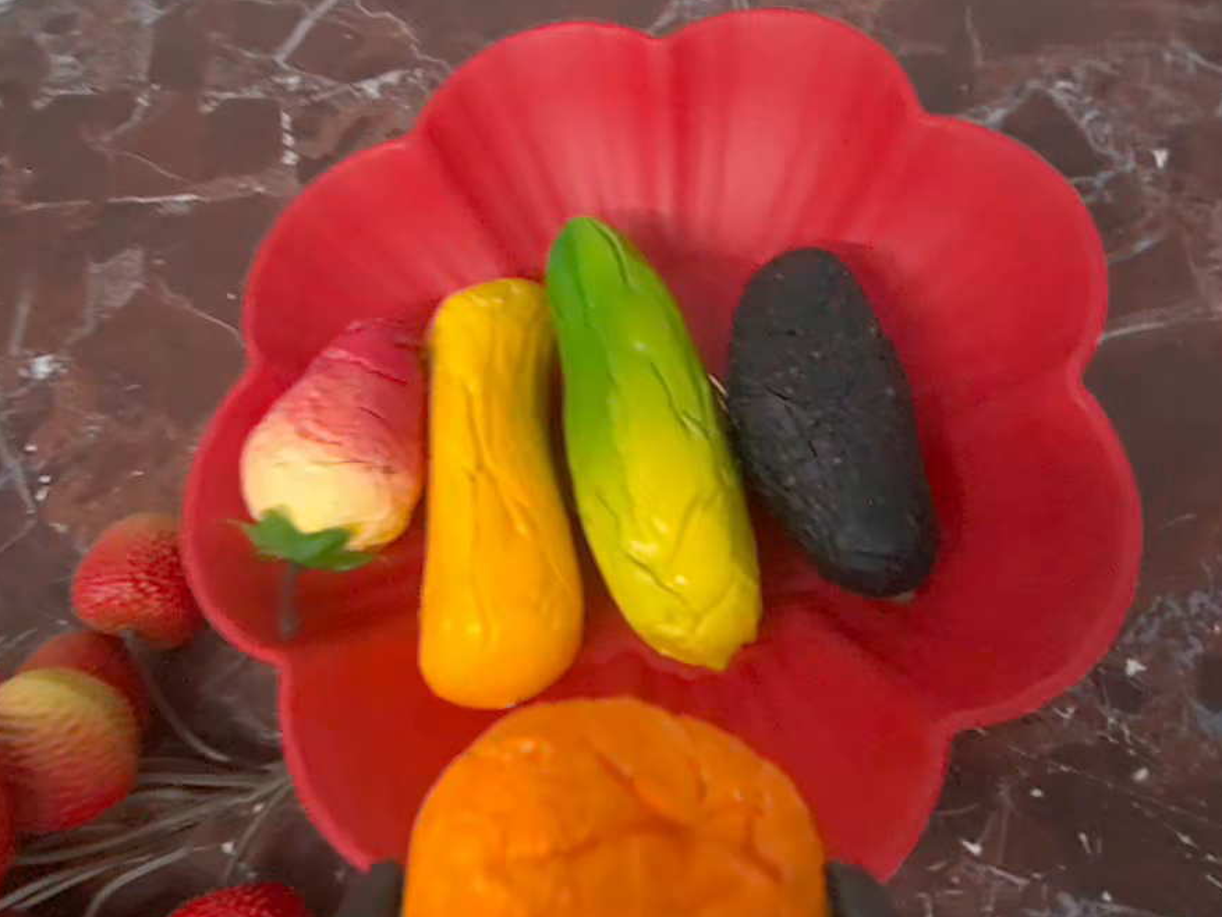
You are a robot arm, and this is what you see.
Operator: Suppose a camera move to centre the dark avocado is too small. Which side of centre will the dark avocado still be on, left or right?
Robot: right
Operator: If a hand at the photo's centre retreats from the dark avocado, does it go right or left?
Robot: left
